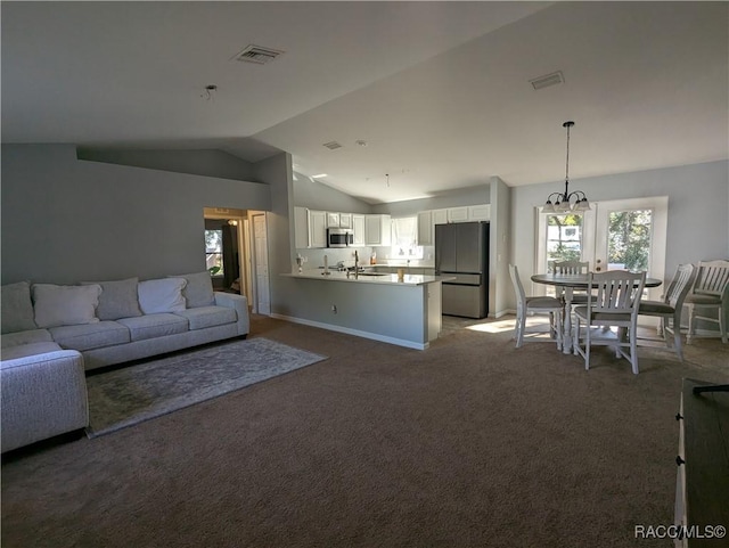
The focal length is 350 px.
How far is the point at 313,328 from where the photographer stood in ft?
18.5

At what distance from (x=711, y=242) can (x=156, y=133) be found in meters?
7.61

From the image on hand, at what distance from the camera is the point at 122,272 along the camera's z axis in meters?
4.75

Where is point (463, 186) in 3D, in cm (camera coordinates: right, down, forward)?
(195, -173, 682)

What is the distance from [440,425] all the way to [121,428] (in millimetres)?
2383

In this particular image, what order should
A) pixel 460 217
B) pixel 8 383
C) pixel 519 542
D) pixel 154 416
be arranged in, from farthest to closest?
1. pixel 460 217
2. pixel 154 416
3. pixel 8 383
4. pixel 519 542

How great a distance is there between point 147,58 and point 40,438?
107 inches

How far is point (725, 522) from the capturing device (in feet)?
2.22

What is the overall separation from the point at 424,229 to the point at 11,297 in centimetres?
640

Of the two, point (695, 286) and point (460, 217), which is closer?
point (695, 286)

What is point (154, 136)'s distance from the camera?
4508 millimetres

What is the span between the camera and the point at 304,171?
6922 millimetres

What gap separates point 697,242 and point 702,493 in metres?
5.79

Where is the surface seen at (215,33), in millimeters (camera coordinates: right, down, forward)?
(-1000, -1617, 2322)

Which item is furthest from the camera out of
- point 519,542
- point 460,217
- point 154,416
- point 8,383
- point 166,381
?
point 460,217

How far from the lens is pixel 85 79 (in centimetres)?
263

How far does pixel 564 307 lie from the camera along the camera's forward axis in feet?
14.6

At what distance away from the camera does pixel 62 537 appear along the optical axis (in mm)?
1620

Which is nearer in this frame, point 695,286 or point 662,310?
point 662,310

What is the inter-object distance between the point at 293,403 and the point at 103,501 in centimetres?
135

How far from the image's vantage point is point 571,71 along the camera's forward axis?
304 cm

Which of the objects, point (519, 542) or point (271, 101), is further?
point (271, 101)

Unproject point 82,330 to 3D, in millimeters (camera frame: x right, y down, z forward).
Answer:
(-2947, 595, 3607)
